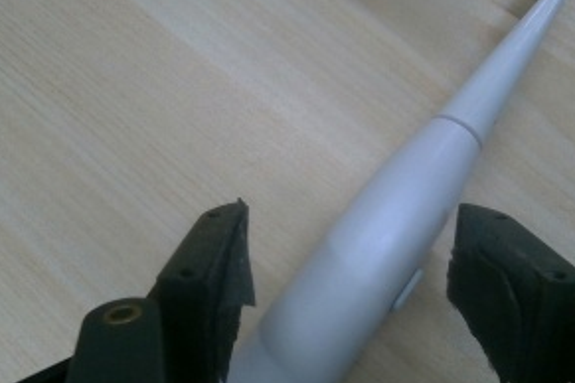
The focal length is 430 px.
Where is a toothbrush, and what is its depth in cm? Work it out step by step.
Pixel: (356, 279)
Endpoints: (362, 189), (431, 242)
Apparent size = √((431 − 362)² + (242 − 189)²) = 87 px
Physical size ≈ 2.3 cm
Depth = focal length × physical size ÷ apparent size = 430 × 2.3 ÷ 87 = 11.4 cm
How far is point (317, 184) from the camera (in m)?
0.13
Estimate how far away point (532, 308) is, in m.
0.07
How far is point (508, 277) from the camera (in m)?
0.08
